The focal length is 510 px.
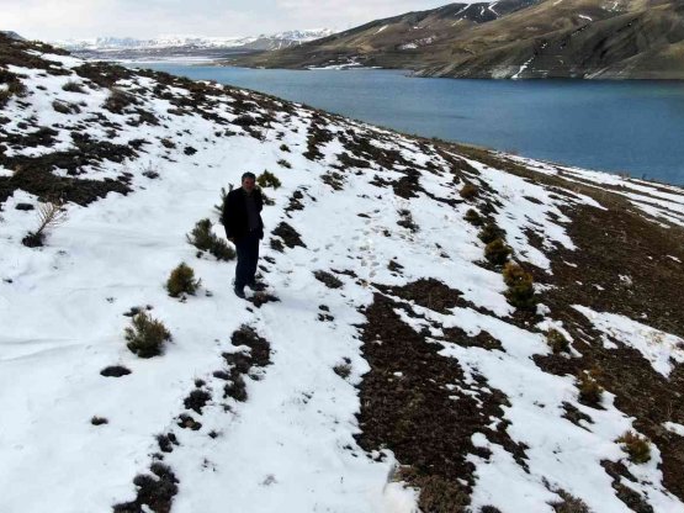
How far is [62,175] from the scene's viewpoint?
13.0 m

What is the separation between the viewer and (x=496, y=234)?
61.2 feet

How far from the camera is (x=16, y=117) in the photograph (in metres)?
15.3

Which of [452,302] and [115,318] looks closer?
[115,318]

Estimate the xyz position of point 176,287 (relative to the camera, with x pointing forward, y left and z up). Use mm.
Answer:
(9922, 3155, -603)

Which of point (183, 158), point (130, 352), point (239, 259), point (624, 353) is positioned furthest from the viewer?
point (183, 158)

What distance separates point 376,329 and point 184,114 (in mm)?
15126

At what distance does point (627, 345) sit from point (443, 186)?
11805 mm

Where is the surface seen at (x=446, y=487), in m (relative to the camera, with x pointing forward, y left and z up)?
(6.90, -1.42, -3.13)

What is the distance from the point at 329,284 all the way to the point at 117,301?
192 inches

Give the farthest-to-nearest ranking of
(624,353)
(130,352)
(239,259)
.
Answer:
(624,353), (239,259), (130,352)

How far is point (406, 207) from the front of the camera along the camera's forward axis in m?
19.3

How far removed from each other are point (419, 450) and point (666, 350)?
953cm

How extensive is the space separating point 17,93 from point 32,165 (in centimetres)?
553

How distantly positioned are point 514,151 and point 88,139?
2424 inches

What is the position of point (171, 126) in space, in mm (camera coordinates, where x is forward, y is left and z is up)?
(19835, 6494, 4975)

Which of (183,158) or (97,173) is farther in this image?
(183,158)

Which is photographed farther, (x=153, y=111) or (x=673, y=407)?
(x=153, y=111)

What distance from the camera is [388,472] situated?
23.3 ft

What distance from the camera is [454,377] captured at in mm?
9945

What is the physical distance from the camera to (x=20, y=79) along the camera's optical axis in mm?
18086

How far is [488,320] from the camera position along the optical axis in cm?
1288

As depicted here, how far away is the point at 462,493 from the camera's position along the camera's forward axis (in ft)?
22.6
